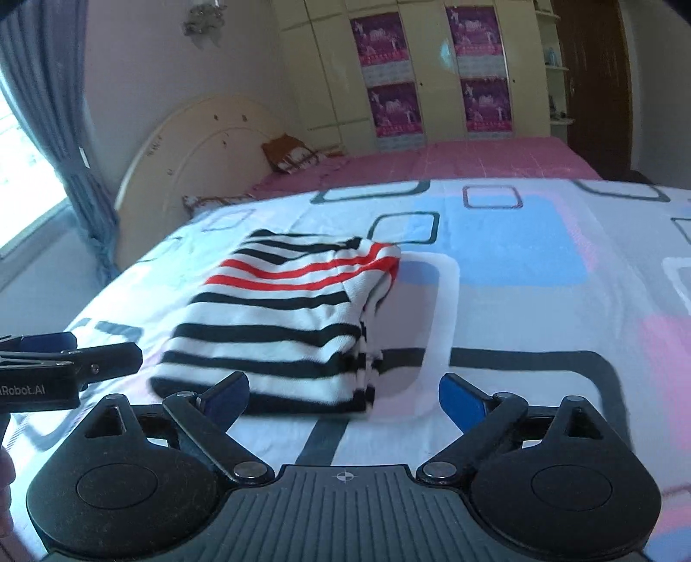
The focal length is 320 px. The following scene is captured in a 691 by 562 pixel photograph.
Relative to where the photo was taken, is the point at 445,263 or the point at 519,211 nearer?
the point at 445,263

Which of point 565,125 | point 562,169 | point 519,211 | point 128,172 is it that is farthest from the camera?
point 565,125

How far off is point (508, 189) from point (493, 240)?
0.674ft

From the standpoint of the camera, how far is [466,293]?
1.089 ft

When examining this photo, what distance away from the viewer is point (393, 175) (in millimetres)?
1567

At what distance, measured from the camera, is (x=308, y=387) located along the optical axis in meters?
0.234

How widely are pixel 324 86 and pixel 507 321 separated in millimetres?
2632

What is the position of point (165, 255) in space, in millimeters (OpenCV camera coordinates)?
(-390, -94, 614)

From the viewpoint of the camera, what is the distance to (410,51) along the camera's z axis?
6.231 feet

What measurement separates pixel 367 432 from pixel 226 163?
1.655 metres

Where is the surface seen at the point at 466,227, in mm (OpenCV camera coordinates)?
(178, -105, 446)

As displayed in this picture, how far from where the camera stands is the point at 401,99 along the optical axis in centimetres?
217.6

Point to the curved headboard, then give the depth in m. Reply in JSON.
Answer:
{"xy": [194, 142], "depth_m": 1.284}

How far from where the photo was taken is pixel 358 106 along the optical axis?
2.286 metres

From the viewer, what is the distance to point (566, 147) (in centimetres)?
141.3

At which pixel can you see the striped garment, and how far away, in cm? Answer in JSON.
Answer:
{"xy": [281, 329], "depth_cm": 27.1}

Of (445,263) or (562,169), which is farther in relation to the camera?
(562,169)

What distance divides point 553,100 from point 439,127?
3.992 ft

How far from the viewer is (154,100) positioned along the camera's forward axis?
3.510ft
